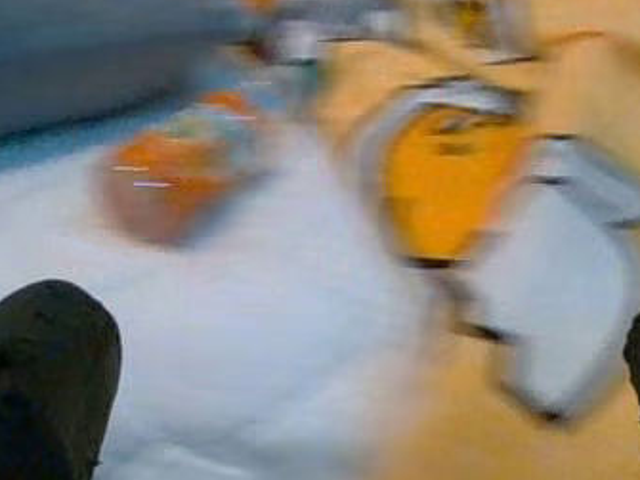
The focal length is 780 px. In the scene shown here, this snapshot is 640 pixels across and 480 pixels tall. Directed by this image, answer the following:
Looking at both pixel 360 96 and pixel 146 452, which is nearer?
pixel 146 452

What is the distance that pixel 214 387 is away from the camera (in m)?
0.366

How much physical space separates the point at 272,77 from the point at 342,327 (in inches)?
9.65

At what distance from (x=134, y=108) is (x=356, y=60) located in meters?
0.166

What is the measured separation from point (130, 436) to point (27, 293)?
0.945 ft

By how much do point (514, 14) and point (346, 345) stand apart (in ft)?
1.011

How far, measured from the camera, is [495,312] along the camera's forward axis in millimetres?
315

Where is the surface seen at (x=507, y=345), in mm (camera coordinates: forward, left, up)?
(308, -74, -42)

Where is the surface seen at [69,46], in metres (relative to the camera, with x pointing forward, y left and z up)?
(0.489, 0.157, 0.120)

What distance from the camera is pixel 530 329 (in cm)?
30.9

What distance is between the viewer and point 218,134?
0.452 m

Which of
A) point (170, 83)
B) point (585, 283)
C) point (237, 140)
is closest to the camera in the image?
point (585, 283)

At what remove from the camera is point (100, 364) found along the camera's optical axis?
95mm

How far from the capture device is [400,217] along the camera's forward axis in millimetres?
409

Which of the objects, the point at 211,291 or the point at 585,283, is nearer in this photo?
the point at 585,283

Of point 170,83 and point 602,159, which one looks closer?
point 602,159

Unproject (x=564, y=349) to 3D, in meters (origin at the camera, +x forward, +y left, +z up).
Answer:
(0.303, -0.095, -0.043)

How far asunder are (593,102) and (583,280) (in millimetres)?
134

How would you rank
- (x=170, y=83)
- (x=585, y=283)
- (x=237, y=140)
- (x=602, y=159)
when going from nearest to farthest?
1. (x=585, y=283)
2. (x=602, y=159)
3. (x=237, y=140)
4. (x=170, y=83)

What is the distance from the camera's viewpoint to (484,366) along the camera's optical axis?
308 mm

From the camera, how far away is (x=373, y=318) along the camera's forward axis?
38.3 cm

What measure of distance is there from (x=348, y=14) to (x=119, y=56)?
0.167 metres

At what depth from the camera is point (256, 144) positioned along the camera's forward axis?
0.473m
